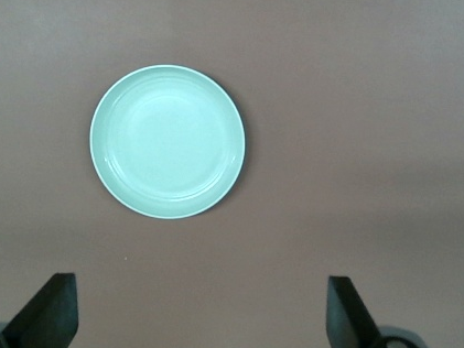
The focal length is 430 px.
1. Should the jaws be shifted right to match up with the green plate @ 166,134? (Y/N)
N
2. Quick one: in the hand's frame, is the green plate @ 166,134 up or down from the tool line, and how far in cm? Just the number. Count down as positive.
-0.7
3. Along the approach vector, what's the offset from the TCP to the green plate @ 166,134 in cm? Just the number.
40.5
